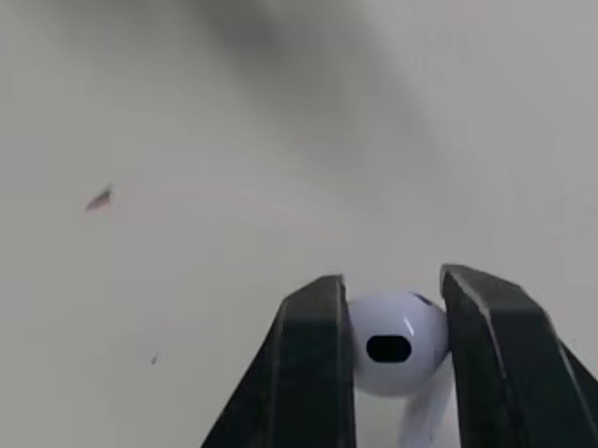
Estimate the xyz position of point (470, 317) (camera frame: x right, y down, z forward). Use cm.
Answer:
(2.1, 1.1, 8.3)

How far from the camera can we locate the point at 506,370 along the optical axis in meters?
0.070

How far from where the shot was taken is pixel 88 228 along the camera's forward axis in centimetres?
17.6

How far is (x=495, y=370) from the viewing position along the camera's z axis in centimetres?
7.1

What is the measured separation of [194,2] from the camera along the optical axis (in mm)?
206

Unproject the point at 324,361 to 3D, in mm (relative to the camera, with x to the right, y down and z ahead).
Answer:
(3, 15, 74)

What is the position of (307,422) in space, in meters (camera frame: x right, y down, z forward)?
(0.001, 0.019, 0.067)

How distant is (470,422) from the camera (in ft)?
0.255

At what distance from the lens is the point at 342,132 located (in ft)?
0.651

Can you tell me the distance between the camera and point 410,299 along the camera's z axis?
9.5 cm

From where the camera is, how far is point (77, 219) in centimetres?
17.7

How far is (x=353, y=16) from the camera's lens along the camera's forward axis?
0.699 ft
